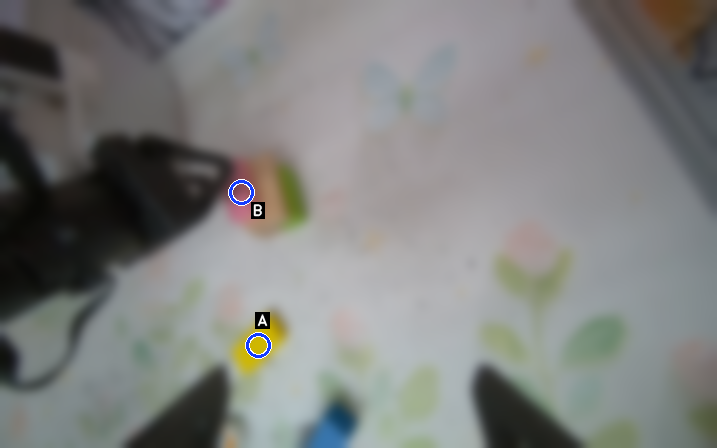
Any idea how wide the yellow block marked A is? 0.033 m
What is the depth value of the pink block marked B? 0.258 m
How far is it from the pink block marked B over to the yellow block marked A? 0.156 m
